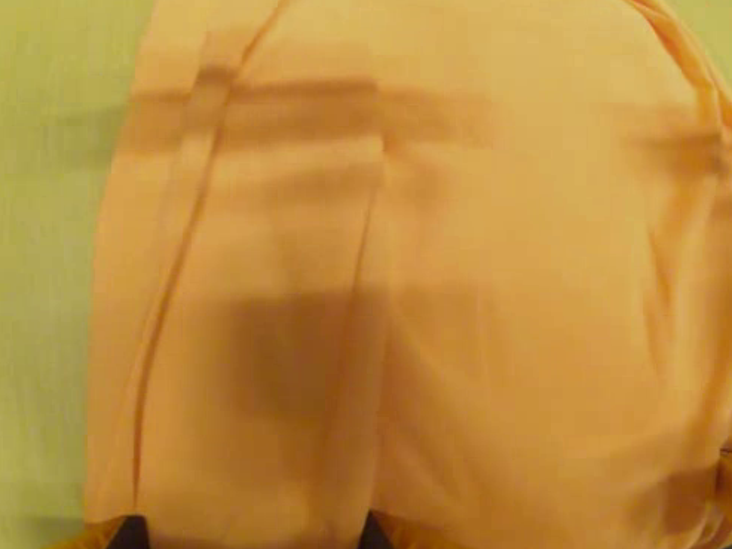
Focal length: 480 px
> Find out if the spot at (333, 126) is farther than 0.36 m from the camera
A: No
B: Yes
A
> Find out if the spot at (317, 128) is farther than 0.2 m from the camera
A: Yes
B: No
B
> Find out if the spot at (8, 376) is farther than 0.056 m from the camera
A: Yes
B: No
A
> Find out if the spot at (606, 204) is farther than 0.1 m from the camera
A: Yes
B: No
A
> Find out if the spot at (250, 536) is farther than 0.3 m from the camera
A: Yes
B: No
B
